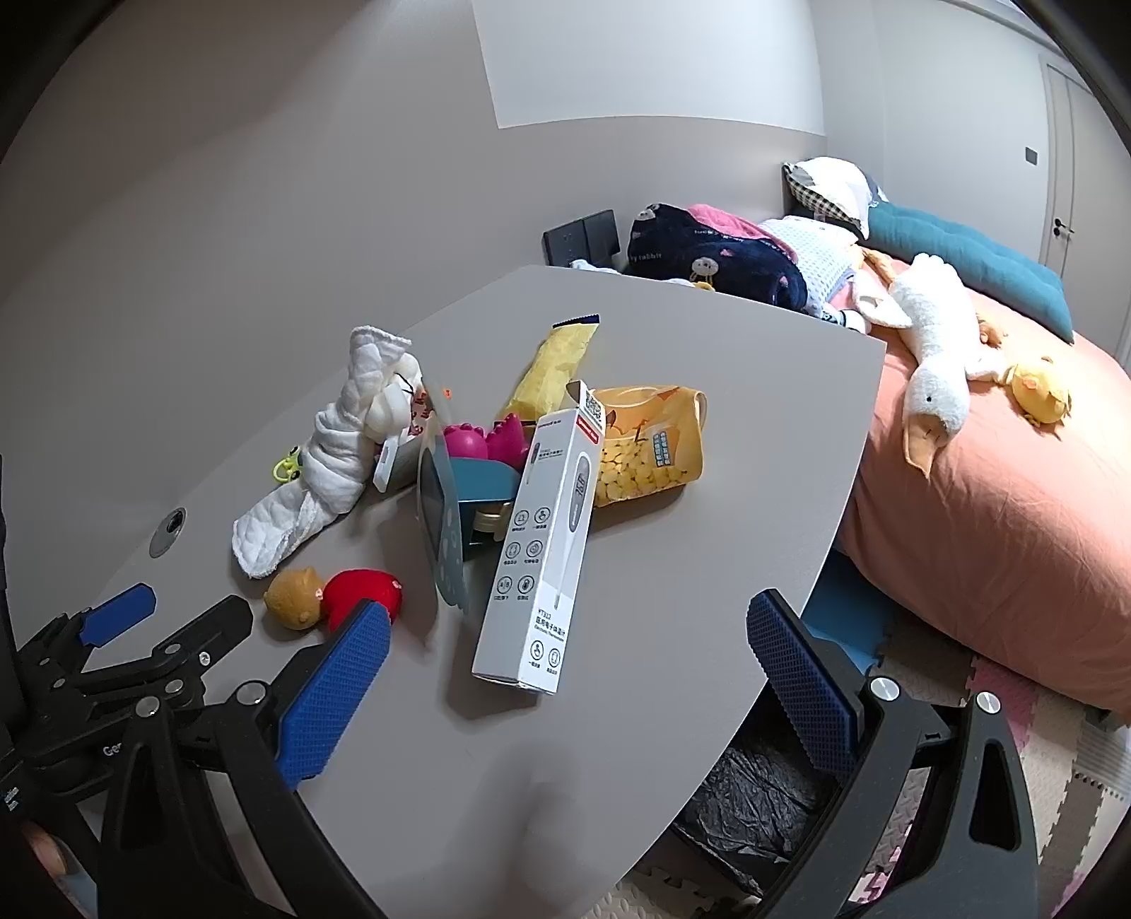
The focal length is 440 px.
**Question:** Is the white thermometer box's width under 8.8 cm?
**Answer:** Yes.

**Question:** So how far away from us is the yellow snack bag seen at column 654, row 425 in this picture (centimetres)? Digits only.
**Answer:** 23.0

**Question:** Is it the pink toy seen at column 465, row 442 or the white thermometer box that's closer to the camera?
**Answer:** white thermometer box

